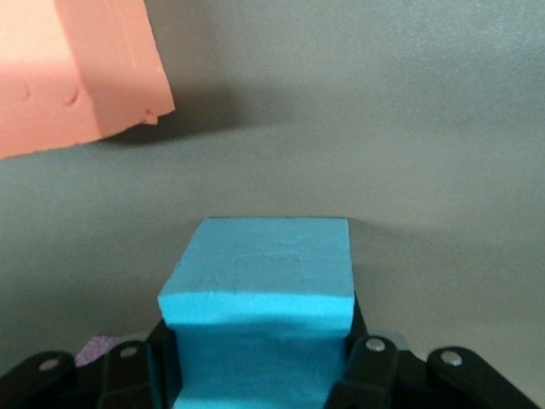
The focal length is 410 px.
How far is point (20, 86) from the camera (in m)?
0.108
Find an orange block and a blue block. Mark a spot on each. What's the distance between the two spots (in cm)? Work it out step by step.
Orange block: at (56, 66), depth ≈ 10.6 cm
Blue block: at (255, 300), depth ≈ 11.8 cm
Difference across the image ≈ 8.2 cm
Depth difference = 11.8 − 10.6 = 1.2 cm
Total distance = √(difference across the image² + depth difference²) = √(8.2² + 1.2²) = 8.3 cm
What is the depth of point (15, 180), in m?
0.180
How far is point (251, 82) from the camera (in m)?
0.161
